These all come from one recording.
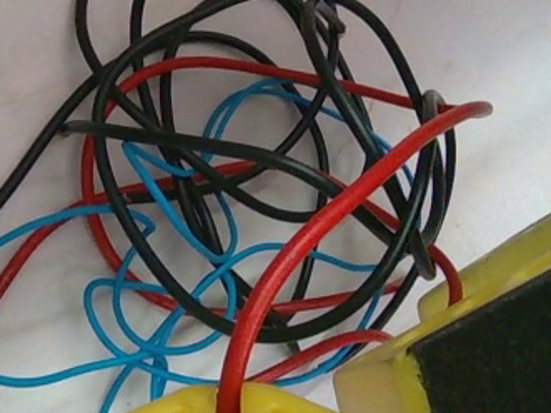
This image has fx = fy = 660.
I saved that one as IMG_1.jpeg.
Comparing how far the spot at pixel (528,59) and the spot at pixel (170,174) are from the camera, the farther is the spot at pixel (528,59).
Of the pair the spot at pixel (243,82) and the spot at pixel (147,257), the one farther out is the spot at pixel (243,82).
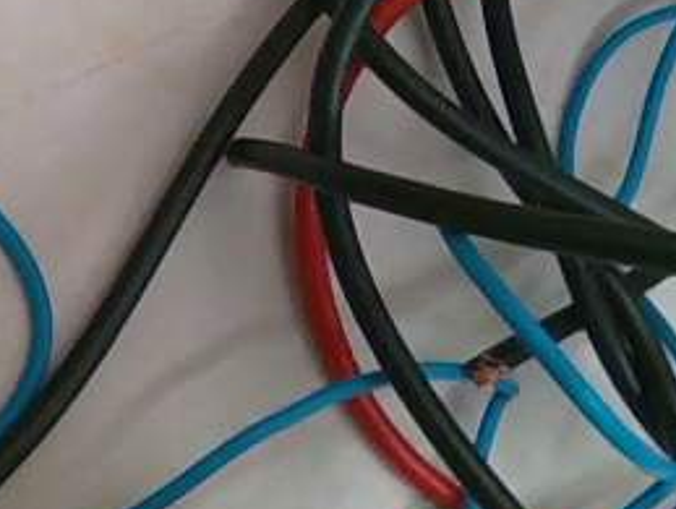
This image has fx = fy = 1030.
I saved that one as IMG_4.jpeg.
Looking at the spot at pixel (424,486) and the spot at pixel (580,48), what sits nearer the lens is the spot at pixel (424,486).
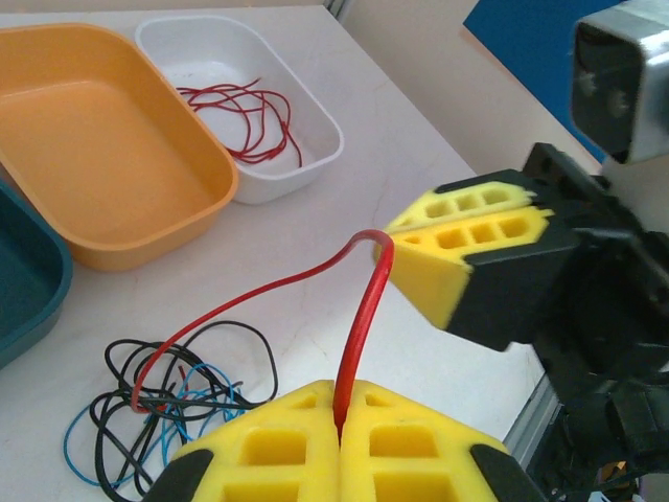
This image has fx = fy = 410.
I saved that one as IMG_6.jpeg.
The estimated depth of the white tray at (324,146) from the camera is 0.510m.
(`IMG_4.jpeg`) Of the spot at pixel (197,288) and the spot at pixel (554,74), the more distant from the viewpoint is the spot at pixel (554,74).
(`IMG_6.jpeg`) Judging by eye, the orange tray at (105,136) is 0.419m from the camera.
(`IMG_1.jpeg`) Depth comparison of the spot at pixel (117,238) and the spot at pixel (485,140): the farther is the spot at pixel (485,140).
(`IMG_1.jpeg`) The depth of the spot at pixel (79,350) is 0.161m.
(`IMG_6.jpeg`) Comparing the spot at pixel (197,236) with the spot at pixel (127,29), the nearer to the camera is the spot at pixel (197,236).
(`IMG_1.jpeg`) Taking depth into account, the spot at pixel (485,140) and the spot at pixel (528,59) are 0.055m apart.
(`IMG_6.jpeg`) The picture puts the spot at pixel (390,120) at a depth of 0.667m.
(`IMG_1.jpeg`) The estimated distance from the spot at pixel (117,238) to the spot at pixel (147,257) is 0.019m.
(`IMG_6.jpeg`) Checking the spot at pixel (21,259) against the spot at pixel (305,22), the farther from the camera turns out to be the spot at pixel (305,22).
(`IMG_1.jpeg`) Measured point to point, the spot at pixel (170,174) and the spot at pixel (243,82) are 0.046m apart.
